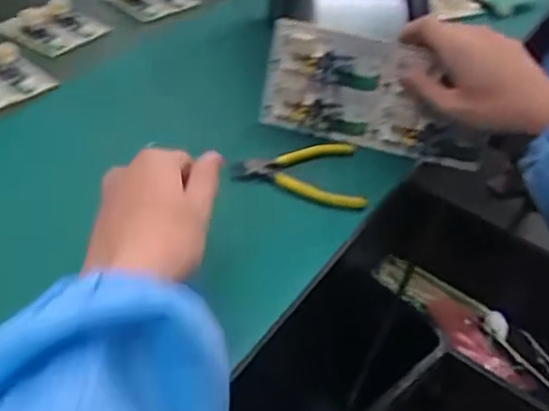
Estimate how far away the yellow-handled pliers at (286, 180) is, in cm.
58.0
